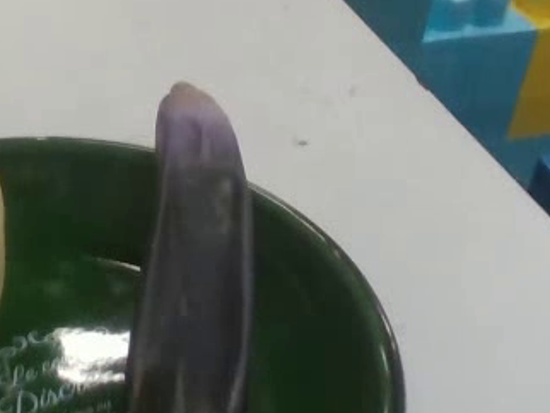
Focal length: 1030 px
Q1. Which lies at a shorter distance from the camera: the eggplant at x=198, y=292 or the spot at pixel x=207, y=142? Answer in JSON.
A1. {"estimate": "eggplant at x=198, y=292"}

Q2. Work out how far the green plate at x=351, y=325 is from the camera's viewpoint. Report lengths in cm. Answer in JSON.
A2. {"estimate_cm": 35}

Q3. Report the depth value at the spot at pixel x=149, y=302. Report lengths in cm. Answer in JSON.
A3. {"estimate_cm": 31}

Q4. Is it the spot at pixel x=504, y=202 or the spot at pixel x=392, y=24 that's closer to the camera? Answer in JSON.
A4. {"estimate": "spot at pixel x=504, y=202"}

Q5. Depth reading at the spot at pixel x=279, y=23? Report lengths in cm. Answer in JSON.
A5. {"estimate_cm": 58}

